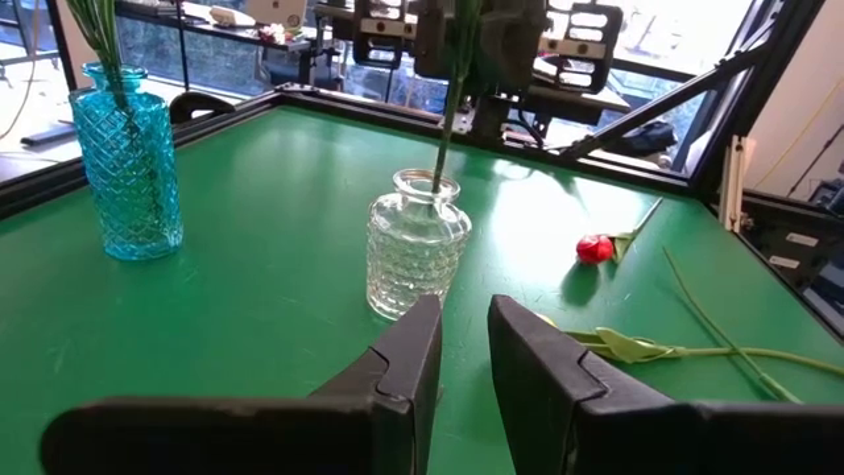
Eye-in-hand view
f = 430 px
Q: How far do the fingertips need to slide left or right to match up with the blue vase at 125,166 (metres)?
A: left 0.220
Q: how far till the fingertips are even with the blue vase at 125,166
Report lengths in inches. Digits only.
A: 7.8
